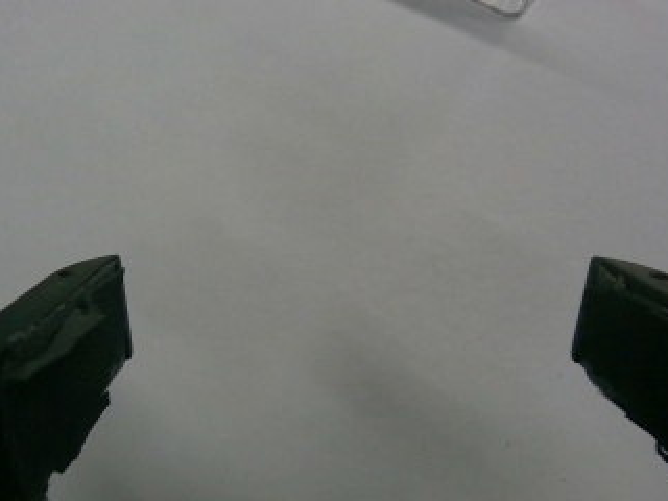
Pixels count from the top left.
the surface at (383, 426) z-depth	14.8 centimeters.
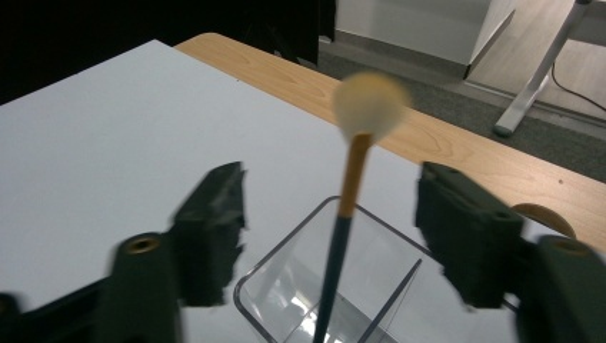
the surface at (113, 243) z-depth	24.2 centimeters.
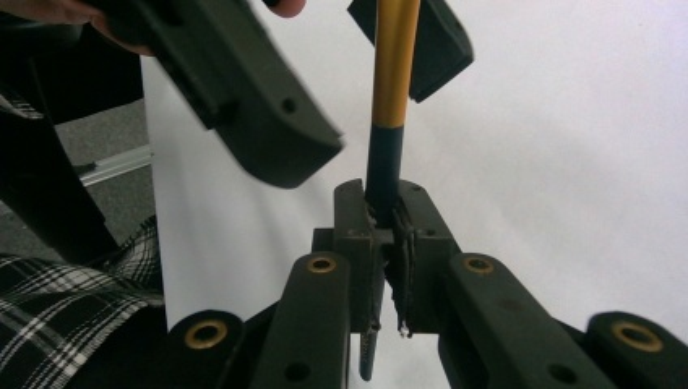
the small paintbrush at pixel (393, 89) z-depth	7.9 centimeters.
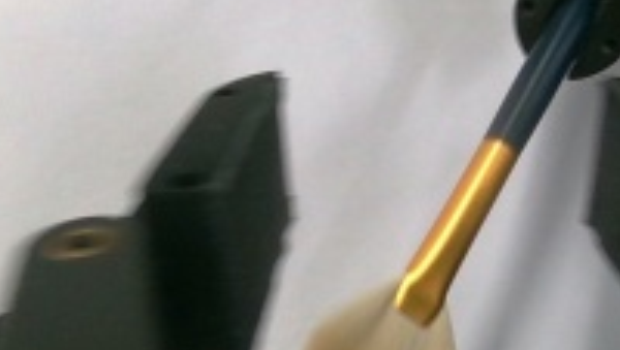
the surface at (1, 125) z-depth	20.5 centimeters.
